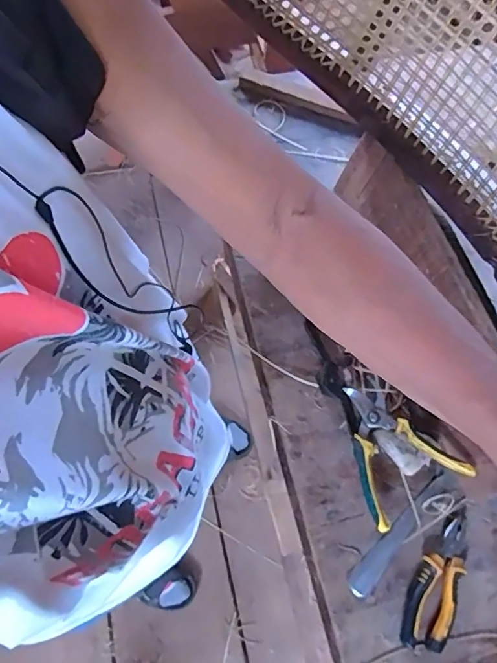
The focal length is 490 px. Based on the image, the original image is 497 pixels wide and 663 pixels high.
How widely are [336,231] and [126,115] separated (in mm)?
150

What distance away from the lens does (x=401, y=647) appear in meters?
0.569

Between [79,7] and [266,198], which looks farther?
[266,198]

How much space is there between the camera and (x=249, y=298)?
0.741m

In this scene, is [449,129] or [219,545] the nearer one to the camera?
[449,129]

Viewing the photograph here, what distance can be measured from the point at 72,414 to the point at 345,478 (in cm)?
44.9

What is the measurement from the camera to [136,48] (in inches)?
9.62

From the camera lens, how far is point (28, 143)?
0.699ft

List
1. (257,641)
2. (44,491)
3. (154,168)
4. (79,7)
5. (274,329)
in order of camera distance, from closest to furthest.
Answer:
(79,7) → (44,491) → (154,168) → (274,329) → (257,641)

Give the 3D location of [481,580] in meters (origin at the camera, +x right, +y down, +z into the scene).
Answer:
(0.290, 0.310, 0.608)

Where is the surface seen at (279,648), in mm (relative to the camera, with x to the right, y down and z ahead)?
(72, 744, 1147)

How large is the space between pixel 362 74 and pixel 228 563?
1.120m

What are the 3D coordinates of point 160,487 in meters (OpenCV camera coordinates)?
(-0.065, 0.115, 0.361)

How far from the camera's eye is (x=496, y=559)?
0.616m

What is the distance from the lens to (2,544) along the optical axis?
285mm

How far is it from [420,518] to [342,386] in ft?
0.632

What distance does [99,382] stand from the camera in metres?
0.322

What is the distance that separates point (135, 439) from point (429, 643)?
1.506 ft

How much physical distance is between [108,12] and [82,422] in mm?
220

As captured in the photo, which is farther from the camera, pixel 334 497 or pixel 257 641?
pixel 257 641

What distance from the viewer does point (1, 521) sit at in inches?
10.09

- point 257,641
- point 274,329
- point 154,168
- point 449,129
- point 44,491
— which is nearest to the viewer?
point 44,491

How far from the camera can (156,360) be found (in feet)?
1.262
